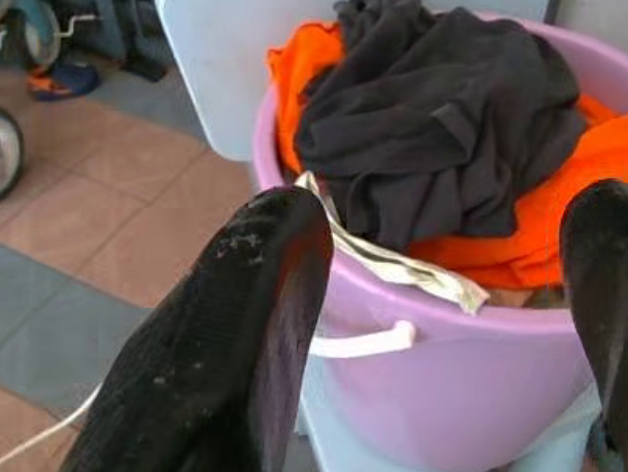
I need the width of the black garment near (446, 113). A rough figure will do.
approximately 16 cm
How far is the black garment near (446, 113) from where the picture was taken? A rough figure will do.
approximately 36 cm
